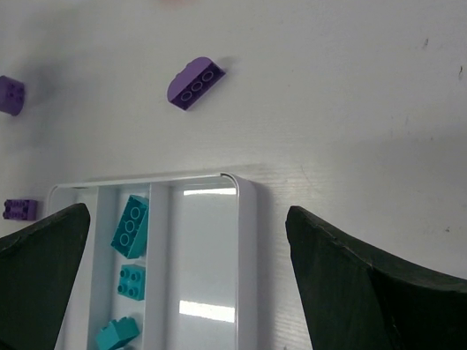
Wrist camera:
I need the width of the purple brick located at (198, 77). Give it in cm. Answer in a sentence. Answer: The breadth of the purple brick located at (198, 77) is about 3.6cm.
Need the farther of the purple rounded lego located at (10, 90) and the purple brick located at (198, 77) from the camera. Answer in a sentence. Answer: Checking the purple rounded lego located at (10, 90) against the purple brick located at (198, 77), the farther from the camera turns out to be the purple rounded lego.
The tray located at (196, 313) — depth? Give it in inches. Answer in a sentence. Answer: The camera sees the tray located at (196, 313) at a depth of 13.7in.
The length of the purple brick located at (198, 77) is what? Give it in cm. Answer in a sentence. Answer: The estimated length of the purple brick located at (198, 77) is 6.2cm.
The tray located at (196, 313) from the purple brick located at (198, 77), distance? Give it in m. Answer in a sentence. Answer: The distance separating the tray located at (196, 313) and the purple brick located at (198, 77) is roughly 0.245m.
